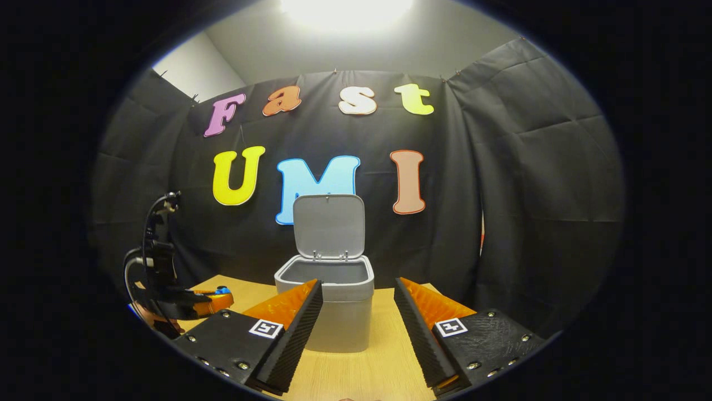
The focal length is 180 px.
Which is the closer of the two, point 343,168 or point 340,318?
point 340,318

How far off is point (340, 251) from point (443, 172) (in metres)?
0.589

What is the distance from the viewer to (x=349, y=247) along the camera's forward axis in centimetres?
46.2

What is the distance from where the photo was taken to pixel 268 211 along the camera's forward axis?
2.228 feet

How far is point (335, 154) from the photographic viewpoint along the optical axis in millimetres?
702

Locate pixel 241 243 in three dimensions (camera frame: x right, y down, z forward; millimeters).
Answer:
(-523, 219, 669)

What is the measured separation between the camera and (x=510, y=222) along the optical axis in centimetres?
49.3

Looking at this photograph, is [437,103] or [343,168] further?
[437,103]

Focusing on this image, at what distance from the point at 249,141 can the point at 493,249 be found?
123.0 cm

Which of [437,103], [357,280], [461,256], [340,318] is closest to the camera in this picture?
[340,318]

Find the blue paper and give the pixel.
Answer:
(221, 290)

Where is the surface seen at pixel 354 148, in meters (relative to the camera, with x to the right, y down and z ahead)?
(-0.005, -0.243, 0.709)

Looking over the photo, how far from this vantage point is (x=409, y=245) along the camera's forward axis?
72.2cm

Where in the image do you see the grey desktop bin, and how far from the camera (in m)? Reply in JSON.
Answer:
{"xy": [333, 311], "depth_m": 0.273}

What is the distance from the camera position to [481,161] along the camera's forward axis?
0.633m

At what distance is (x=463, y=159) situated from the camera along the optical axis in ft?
2.262

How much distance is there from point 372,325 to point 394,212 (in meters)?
0.490

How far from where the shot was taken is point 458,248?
680 millimetres

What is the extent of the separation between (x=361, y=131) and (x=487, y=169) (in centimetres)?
58.6
